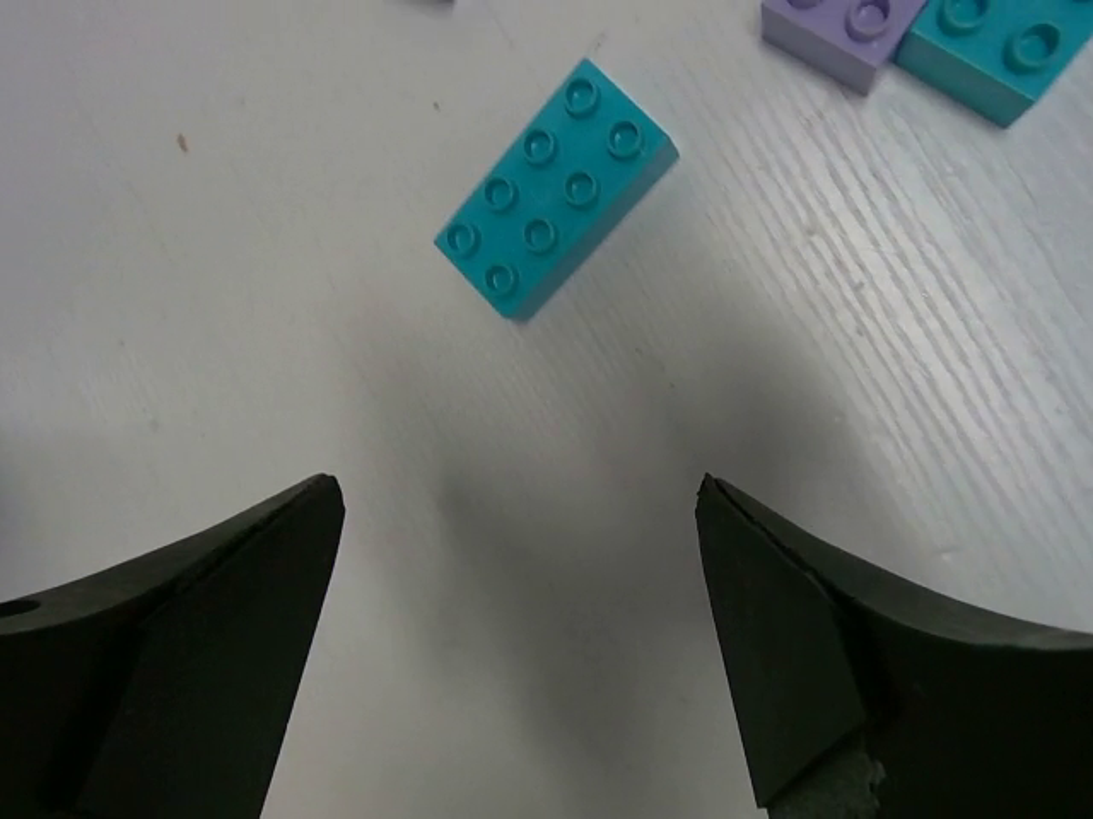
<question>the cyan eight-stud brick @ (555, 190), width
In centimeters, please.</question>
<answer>3.5 cm</answer>
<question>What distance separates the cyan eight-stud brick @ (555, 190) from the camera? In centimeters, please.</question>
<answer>17.5 cm</answer>
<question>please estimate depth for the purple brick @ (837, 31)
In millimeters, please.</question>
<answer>150 mm</answer>
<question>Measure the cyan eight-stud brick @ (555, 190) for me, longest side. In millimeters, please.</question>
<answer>63 mm</answer>
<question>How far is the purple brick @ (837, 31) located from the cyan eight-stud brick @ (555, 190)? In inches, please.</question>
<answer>2.9 in</answer>
